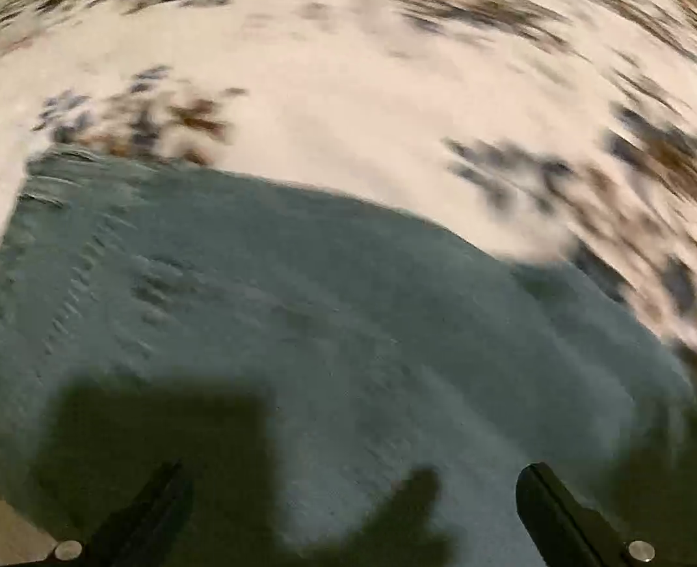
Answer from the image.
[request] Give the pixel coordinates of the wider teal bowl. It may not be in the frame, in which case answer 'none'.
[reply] none
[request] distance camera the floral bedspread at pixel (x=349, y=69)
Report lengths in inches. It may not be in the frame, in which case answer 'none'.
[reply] 9.6
